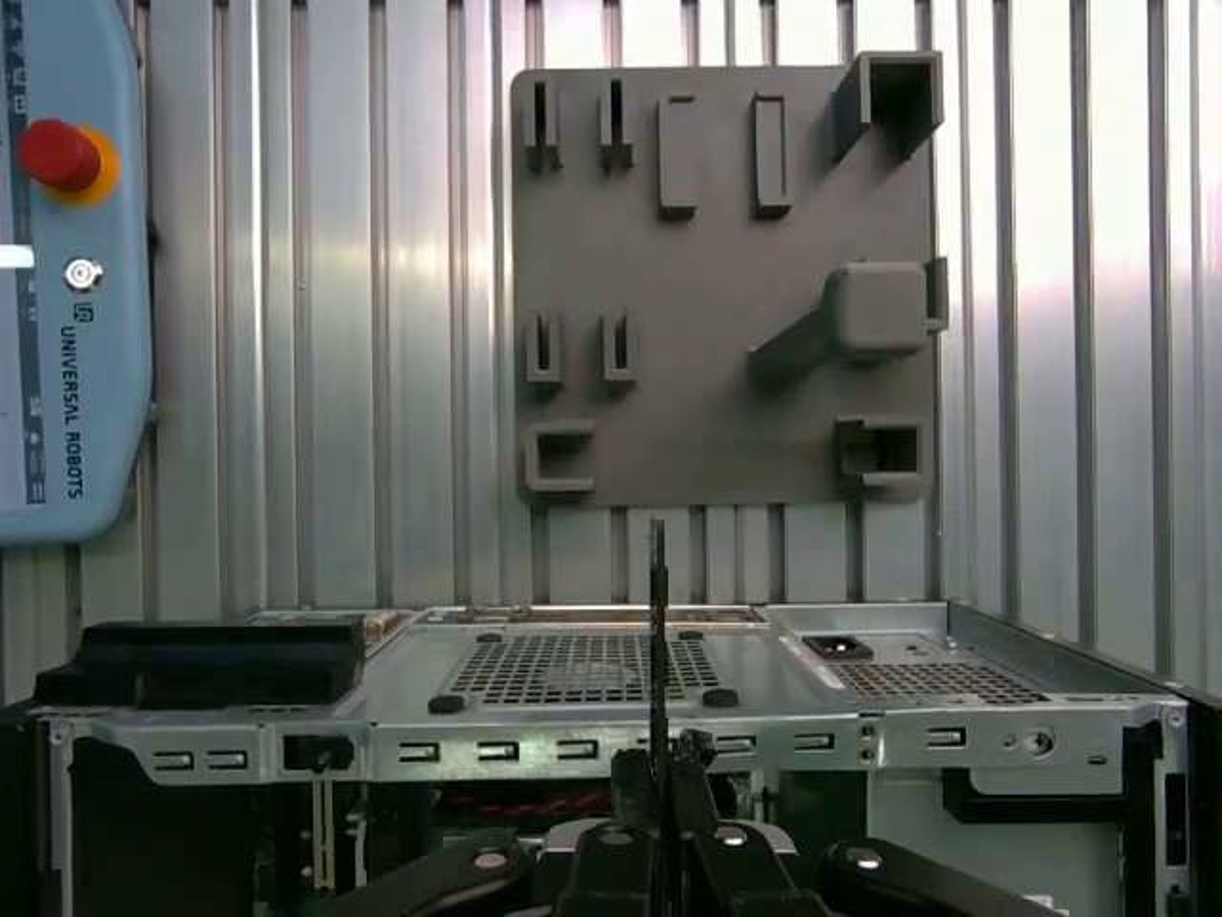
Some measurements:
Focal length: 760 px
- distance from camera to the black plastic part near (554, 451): 356 millimeters
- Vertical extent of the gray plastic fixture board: 143 millimeters
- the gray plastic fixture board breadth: 200 millimeters
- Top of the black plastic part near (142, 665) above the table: 151 millimeters
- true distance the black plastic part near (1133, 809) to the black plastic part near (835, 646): 133 millimeters
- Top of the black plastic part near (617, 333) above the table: 29 millimeters
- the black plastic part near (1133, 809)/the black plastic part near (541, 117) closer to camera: the black plastic part near (1133, 809)
